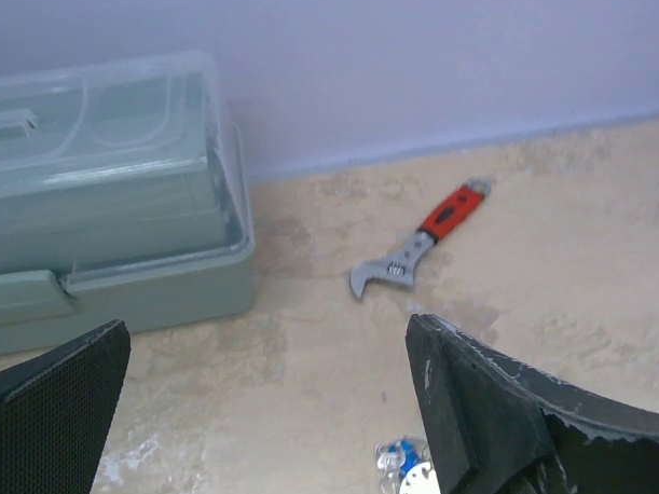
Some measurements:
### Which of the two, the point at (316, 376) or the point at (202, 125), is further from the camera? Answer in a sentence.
The point at (316, 376) is more distant.

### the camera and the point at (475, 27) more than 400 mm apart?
Yes.

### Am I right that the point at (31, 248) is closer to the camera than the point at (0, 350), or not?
Yes.

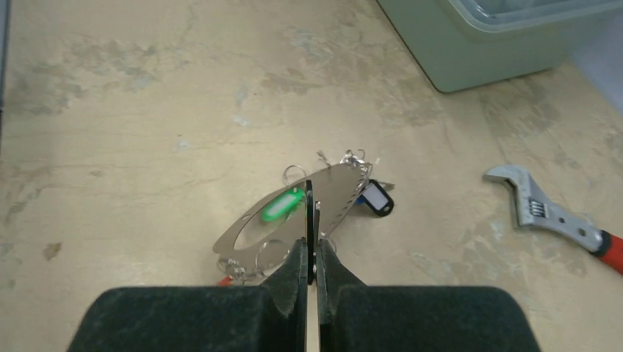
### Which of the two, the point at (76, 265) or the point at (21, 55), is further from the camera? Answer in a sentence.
The point at (21, 55) is more distant.

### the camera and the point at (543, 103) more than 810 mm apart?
No.

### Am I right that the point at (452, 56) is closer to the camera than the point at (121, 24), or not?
Yes.

